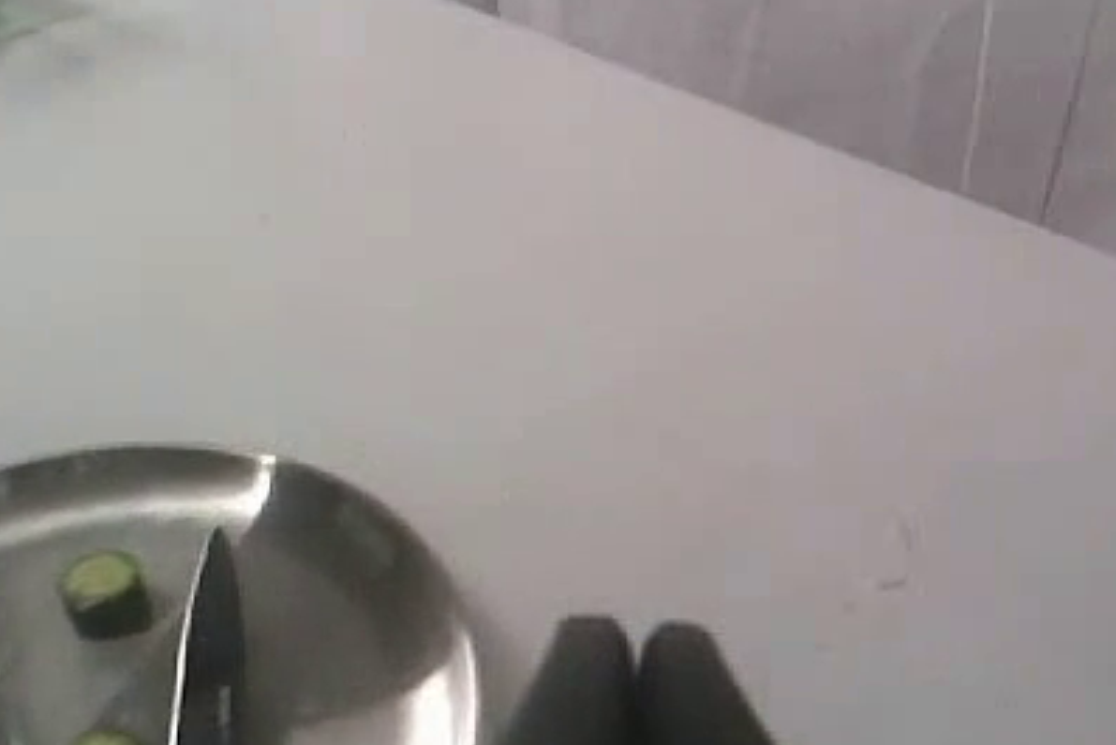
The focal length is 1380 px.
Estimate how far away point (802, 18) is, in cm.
76.1
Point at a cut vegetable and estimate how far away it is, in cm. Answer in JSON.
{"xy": [108, 600], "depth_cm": 44.9}
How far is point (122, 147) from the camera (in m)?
0.763
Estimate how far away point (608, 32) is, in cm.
85.4
